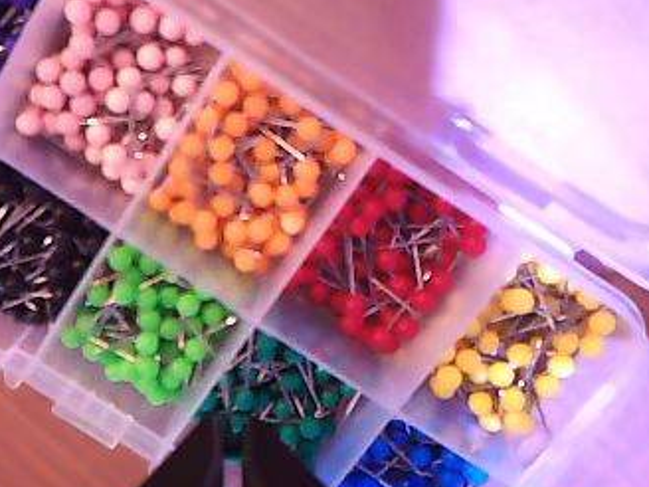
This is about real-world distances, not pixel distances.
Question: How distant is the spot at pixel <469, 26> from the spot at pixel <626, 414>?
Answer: Best guess: 7.0 cm.

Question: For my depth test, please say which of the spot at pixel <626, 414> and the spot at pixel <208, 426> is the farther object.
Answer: Probably the spot at pixel <626, 414>.

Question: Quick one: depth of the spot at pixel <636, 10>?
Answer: Somewhere near 13.9 cm.

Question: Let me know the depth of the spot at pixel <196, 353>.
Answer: Roughly 14.5 cm from the viewpoint.

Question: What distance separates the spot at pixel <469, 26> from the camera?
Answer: 14.0 cm from the camera.

